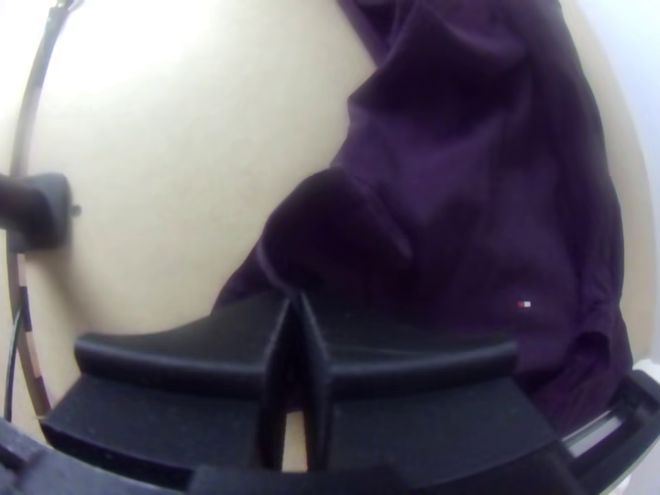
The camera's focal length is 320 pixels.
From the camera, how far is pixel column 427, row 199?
approx. 13.8 centimetres
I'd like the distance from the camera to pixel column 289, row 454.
approx. 15.5 centimetres
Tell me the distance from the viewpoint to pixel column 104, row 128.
approx. 14.0 centimetres
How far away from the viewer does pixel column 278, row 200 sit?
approx. 16.4 centimetres
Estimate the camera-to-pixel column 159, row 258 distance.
approx. 14.7 centimetres
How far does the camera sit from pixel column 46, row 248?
approx. 12.7 centimetres
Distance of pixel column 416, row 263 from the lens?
approx. 13.5 centimetres
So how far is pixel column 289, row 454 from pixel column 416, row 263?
approx. 13.0 centimetres
